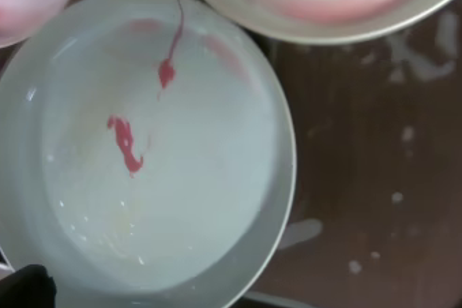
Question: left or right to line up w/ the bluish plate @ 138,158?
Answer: left

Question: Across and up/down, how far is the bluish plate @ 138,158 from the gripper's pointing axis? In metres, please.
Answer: 0.072 m left and 0.056 m down

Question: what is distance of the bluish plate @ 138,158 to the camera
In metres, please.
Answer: 0.265 m

